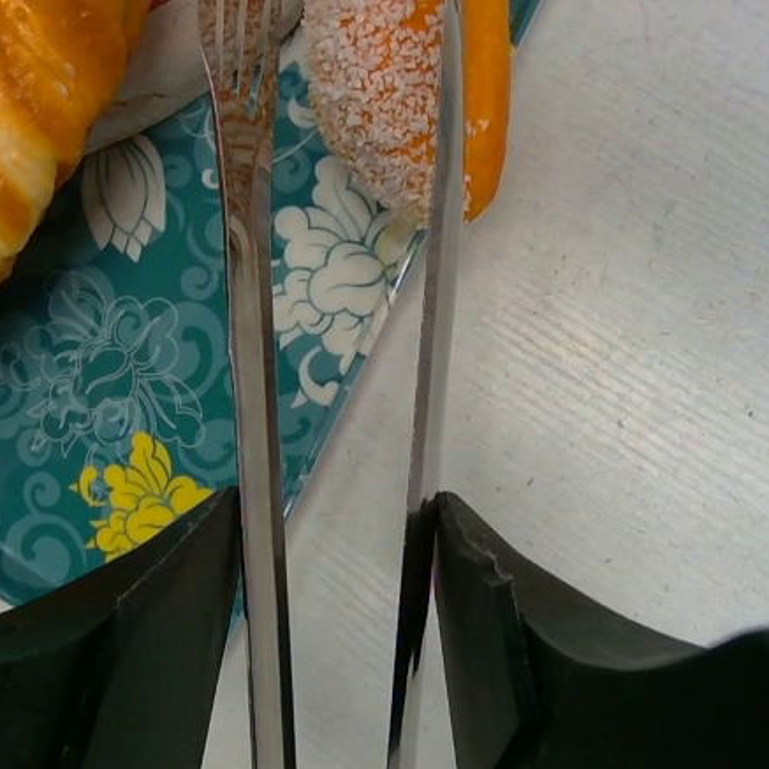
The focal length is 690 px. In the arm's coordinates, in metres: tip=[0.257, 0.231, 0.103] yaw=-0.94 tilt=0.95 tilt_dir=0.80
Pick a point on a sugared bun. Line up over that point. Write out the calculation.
Sugared bun: pixel (370, 48)
Where the gripper would land: (401, 494)
Error right in the picture: about 0.002 m
Error up in the picture: about 0.113 m
Picture right, in the arm's axes = (cos(yaw), sin(yaw)) = (cos(-0.94), sin(-0.94)) = (0.590, -0.808)
Picture up, in the arm's axes = (-sin(yaw), cos(yaw)) = (0.808, 0.590)
Move = error right * picture right + error up * picture up = 0.002 * (0.590, -0.808) + 0.113 * (0.808, 0.590) = (0.092, 0.065) m
Goal = tip + move = (0.257, 0.231) + (0.092, 0.065) = (0.349, 0.296) m
Distance to move = sqrt(0.092^2 + 0.065^2) = 0.113 m
Lined up before the move (within 0.02 m)? 0.113 >= 0.02, so no
